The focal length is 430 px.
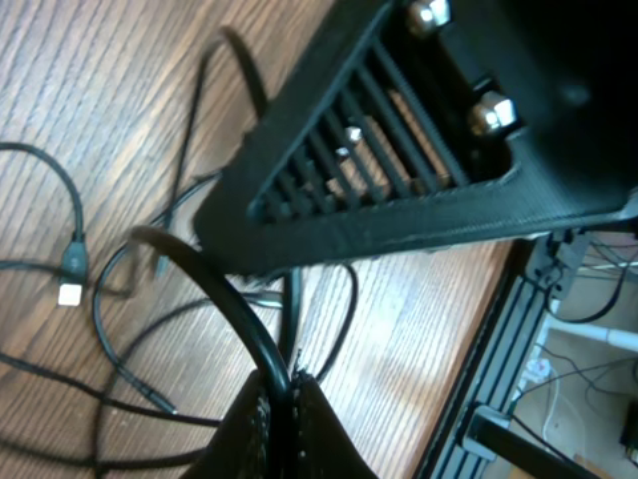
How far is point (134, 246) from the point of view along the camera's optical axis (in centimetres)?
29.6

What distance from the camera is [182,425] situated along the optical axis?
32.0cm

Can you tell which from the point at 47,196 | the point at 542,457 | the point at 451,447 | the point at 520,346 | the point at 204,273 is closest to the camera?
the point at 204,273

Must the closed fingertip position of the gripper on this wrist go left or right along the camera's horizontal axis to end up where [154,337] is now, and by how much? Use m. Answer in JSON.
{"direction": "left", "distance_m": 0.112}

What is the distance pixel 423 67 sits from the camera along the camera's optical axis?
0.082 m

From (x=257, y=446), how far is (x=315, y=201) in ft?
0.153

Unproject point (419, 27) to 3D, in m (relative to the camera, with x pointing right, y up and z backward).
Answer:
(0.018, 0.038, -0.078)

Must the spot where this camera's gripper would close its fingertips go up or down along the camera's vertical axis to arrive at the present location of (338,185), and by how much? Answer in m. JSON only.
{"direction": "up", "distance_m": 0.045}

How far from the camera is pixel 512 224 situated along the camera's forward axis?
7.4 centimetres

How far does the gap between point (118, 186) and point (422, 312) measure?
0.285 metres

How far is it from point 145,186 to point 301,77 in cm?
24.5

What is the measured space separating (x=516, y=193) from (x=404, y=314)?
1.126 ft

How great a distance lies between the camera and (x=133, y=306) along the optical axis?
11.75 inches

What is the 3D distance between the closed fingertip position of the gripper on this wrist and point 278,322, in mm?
252

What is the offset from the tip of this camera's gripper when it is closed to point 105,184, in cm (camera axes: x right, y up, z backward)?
(-13.8, 7.2, -19.0)

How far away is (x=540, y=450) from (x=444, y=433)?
0.082 m

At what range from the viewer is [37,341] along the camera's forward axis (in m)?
0.273

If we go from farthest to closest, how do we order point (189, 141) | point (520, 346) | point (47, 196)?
point (520, 346), point (189, 141), point (47, 196)

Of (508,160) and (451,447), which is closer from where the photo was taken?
(508,160)

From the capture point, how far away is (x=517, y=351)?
1.473ft

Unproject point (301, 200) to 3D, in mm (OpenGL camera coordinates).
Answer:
(-4, 8, -87)

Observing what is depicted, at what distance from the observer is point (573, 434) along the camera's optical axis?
5.777 ft

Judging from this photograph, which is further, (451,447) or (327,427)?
(451,447)

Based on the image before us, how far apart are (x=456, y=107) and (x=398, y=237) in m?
0.026

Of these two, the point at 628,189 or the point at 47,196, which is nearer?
the point at 628,189

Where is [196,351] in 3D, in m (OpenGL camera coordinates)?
(-0.093, -0.085, -0.320)

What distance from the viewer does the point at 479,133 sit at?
7.6 centimetres
